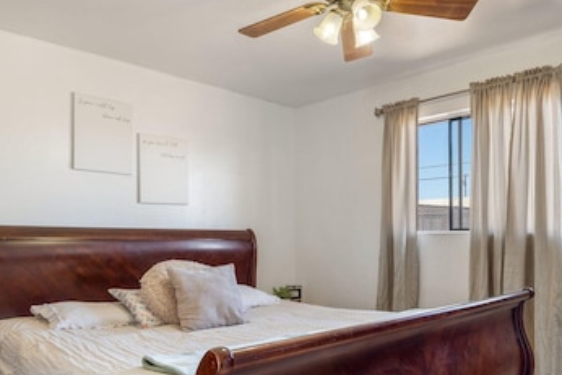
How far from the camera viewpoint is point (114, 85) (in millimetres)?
3682

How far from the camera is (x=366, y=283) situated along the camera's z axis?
4120mm

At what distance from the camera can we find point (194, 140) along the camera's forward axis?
4.13 m

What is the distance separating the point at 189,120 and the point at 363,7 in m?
2.27

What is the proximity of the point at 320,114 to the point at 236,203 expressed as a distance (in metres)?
1.24

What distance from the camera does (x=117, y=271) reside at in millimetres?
3352

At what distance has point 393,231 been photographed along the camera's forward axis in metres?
3.82

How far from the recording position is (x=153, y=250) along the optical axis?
3.55 metres

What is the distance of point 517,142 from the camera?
3174mm

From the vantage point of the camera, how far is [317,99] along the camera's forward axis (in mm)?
4692

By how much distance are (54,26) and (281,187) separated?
2.42 meters

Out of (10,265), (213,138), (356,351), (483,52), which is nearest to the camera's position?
(356,351)

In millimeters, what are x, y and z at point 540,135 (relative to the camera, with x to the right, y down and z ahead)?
(1727, -333, 3076)

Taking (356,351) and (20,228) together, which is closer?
(356,351)

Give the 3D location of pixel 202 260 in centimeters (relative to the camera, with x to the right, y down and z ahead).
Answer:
(-65, 62, 383)

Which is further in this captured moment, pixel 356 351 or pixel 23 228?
pixel 23 228

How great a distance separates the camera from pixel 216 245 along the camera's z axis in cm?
395

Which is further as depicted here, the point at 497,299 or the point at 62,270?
the point at 62,270

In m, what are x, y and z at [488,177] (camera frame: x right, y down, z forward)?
(1.50, -0.06, 3.31)

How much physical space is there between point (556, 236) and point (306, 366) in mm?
2290

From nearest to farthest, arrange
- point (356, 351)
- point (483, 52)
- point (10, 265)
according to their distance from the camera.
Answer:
point (356, 351) < point (10, 265) < point (483, 52)

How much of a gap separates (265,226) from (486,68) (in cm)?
237

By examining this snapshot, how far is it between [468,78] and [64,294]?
10.9 ft
